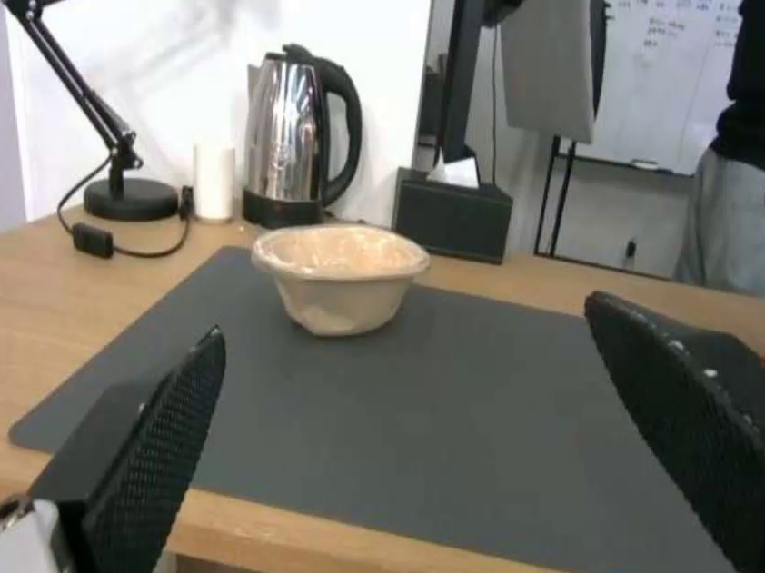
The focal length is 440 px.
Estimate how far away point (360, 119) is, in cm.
80.4
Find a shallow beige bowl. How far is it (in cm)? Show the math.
Location: (341, 278)
Edges: (274, 283), (418, 275)
Apparent size = √((418 − 274)² + (283 − 275)²) = 144 px
True size ≈ 14.5 cm
Distance = focal length × true size / apparent size = 440 × 14.5 / 144 = 44.3 cm
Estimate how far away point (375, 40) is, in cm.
82.8
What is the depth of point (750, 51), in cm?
104.6
